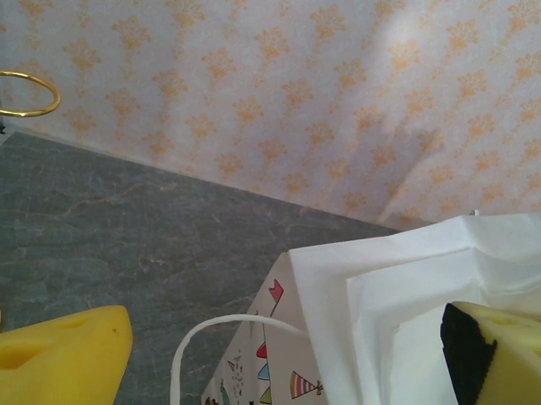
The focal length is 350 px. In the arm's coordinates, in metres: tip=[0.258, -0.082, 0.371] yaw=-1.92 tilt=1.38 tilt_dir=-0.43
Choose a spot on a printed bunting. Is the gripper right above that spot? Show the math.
Printed bunting: pixel (263, 370)
Spot straight below the gripper: below the picture
Offset right in the picture ~ 0.049 m
Offset up in the picture ~ 0.066 m
Picture right, in the arm's axes = (cos(yaw), sin(yaw)) = (cos(-1.92), sin(-1.92)) = (-0.342, -0.940)
Picture up, in the arm's axes = (-sin(yaw), cos(yaw)) = (0.940, -0.342)
Move = offset right * picture right + offset up * picture up = 0.049 * (-0.342, -0.940) + 0.066 * (0.940, -0.342) = (0.045, -0.069) m
Goal = tip + move = (0.258, -0.082) + (0.045, -0.069) = (0.303, -0.151) m
Distance to move = sqrt(0.045**2 + (-0.069)**2) = 0.082 m
Lined up (within 0.02 m)? 0.082 >= 0.02, so no
